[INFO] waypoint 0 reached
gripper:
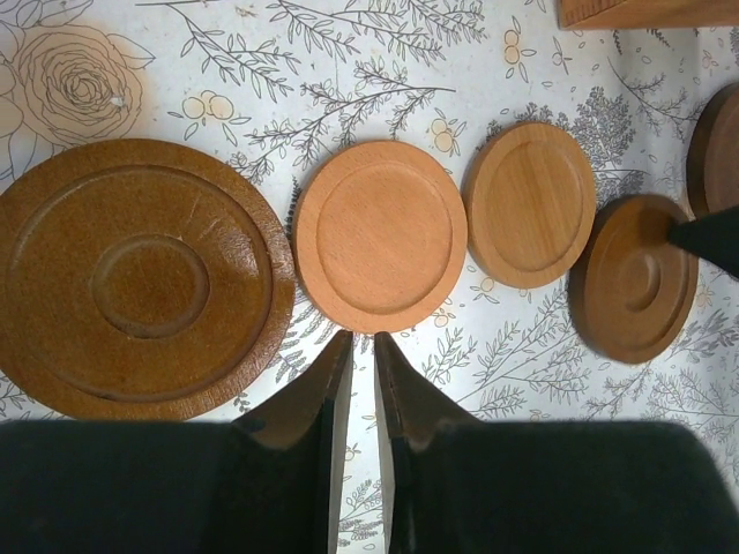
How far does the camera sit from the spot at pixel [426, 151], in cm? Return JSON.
{"value_cm": 21.7}
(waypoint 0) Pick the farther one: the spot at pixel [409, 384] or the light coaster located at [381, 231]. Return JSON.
{"value": "light coaster located at [381, 231]"}
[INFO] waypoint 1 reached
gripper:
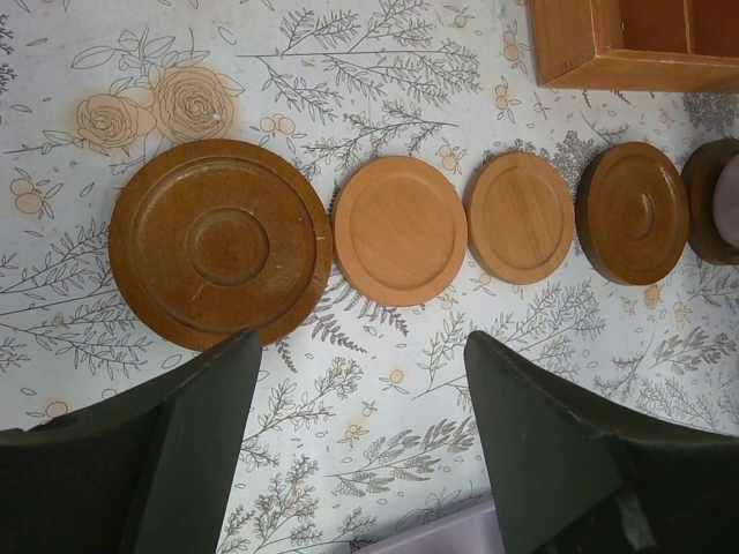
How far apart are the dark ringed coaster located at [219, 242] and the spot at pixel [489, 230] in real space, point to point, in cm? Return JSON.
{"value_cm": 16.6}
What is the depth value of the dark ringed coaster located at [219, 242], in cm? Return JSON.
{"value_cm": 22.9}
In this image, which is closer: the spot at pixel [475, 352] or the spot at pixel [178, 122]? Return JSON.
{"value": "spot at pixel [475, 352]"}
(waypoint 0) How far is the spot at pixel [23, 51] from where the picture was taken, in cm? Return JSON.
{"value_cm": 14.9}
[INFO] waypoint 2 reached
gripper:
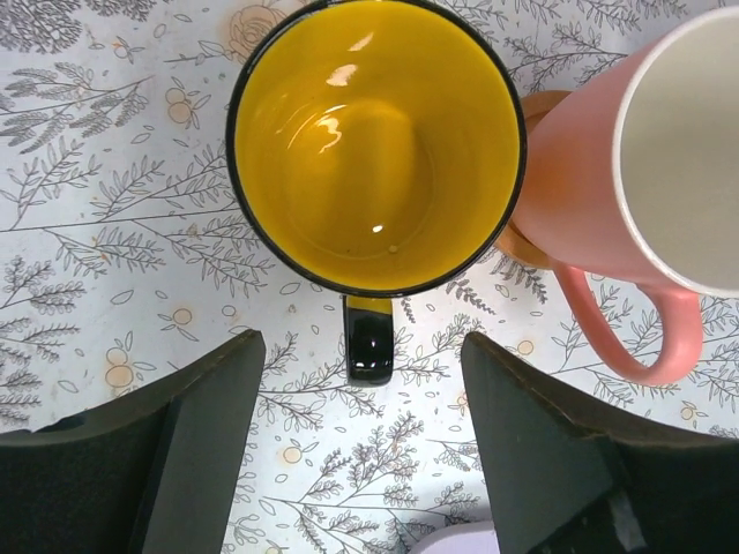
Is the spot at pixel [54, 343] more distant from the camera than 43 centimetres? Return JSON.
{"value": false}
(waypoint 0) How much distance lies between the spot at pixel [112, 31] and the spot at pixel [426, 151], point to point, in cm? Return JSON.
{"value_cm": 13.5}
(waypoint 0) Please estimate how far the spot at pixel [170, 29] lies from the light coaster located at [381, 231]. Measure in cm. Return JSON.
{"value_cm": 11.4}
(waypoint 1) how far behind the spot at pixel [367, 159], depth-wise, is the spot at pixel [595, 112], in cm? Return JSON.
{"value_cm": 6.8}
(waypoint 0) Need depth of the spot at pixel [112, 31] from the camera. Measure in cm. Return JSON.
{"value_cm": 15.8}
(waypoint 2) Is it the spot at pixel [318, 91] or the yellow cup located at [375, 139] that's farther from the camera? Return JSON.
{"value": "yellow cup located at [375, 139]"}
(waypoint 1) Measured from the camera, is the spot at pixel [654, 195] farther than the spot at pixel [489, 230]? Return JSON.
{"value": true}
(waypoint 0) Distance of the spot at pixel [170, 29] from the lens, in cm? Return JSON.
{"value_cm": 16.5}
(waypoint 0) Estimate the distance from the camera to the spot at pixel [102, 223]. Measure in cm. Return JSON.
{"value_cm": 15.9}
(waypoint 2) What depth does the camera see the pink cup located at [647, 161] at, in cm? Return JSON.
{"value_cm": 19.4}
